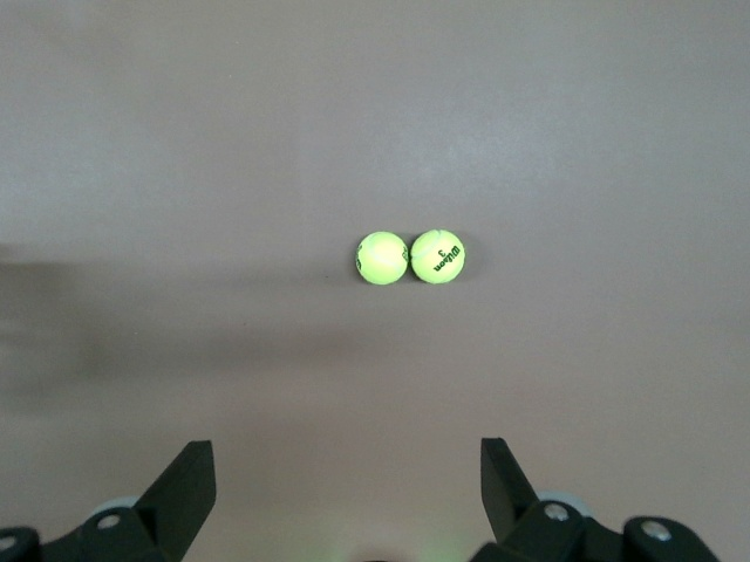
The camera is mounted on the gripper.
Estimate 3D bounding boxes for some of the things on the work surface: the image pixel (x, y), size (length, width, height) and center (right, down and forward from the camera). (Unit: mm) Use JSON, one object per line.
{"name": "yellow tennis ball", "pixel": [382, 258], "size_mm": [62, 62, 62], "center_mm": [12, -32, 587]}

